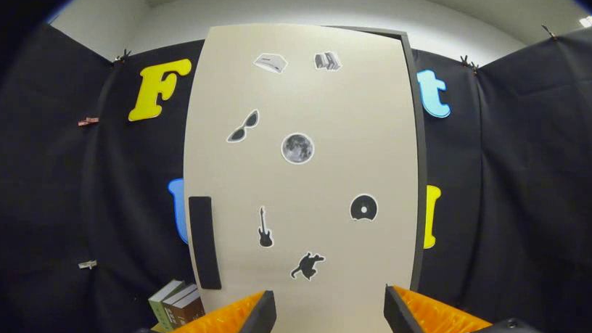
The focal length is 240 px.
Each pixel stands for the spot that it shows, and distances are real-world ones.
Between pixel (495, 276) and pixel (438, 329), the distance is 1159 millimeters.
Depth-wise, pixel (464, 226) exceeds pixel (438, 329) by 794 millimeters.
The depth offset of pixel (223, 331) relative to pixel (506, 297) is -497 millimeters.
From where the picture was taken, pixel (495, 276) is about 694 millimeters away.
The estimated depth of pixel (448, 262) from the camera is 852 millimeters.
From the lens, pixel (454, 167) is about 887 millimeters away.
